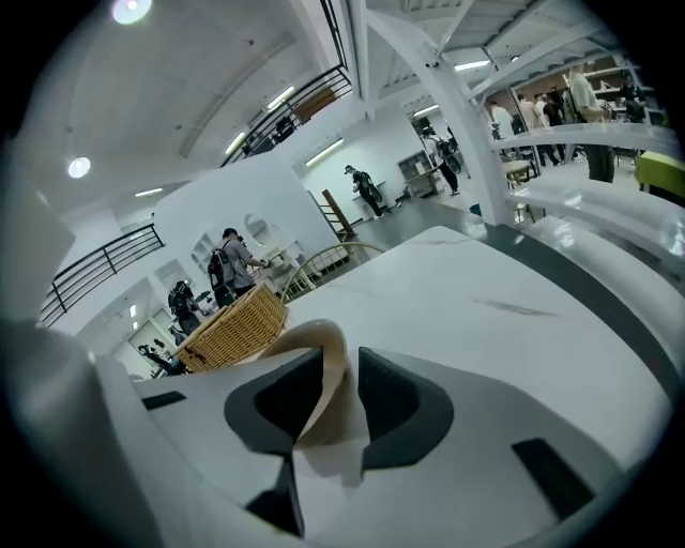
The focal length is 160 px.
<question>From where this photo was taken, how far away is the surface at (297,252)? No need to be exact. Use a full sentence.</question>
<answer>Relative to the camera, the surface at (297,252) sits at a depth of 8 feet.</answer>
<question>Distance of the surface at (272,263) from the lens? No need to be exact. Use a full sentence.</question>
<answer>The z-distance from the camera to the surface at (272,263) is 8 feet.</answer>
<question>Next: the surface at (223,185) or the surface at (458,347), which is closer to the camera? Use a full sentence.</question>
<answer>Of the surface at (223,185) and the surface at (458,347), the one in front from the camera's view is the surface at (458,347).</answer>
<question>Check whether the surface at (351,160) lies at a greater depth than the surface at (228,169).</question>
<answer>Yes</answer>
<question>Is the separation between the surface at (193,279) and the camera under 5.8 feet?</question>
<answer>No</answer>
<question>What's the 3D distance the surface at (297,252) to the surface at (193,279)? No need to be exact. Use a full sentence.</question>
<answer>Between the surface at (297,252) and the surface at (193,279), the distance is 10 feet.</answer>
